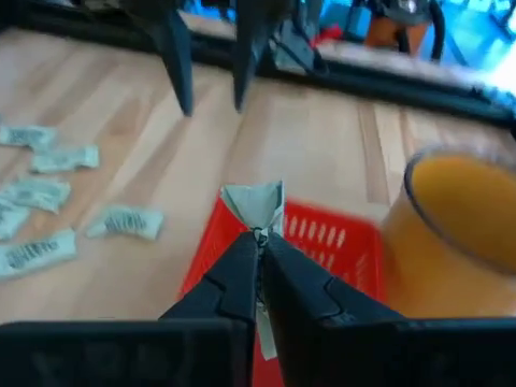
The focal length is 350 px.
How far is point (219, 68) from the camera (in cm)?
49.6
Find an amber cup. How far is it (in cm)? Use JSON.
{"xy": [479, 231], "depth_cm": 25.8}
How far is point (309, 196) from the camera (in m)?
0.335
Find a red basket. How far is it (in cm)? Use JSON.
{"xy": [337, 238], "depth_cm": 25.2}
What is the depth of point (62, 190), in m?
0.299
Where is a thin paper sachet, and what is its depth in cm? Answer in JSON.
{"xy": [24, 258], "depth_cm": 24.5}
